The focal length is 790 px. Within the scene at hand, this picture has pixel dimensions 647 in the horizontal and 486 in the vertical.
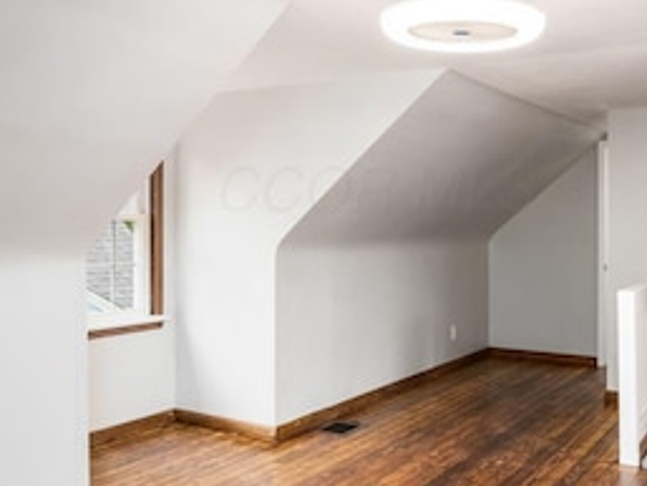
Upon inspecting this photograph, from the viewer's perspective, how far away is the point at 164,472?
14.6 ft

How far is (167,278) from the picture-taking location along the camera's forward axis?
5.33 m

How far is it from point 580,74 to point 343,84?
136 centimetres

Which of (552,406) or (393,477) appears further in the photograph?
(552,406)

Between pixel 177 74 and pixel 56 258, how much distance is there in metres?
1.15

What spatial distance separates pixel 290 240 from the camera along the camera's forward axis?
498 centimetres

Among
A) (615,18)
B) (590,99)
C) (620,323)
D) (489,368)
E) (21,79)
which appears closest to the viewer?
(21,79)

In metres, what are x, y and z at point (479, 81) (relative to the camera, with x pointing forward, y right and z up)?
(4.58, 0.94, 0.96)

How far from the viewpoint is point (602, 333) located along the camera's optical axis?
6.79 meters

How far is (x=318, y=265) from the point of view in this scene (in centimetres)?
531

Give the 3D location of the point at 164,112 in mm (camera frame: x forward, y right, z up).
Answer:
(3287, -647, 548)

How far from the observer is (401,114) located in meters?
4.41

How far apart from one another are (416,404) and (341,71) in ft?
8.78

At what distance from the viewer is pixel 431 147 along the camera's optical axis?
5.07m

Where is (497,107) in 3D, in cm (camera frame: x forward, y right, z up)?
(506, 115, 90)

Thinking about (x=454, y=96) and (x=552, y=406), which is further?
(x=552, y=406)

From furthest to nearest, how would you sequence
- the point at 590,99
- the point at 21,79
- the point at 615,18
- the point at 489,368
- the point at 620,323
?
the point at 489,368
the point at 590,99
the point at 620,323
the point at 615,18
the point at 21,79

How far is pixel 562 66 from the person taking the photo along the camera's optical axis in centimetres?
417

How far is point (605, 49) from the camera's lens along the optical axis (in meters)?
3.75

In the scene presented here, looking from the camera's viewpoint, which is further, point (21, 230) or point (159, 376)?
point (159, 376)

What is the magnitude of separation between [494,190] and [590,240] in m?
1.30

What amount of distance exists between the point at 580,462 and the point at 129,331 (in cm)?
281

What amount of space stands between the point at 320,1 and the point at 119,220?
2.63 metres
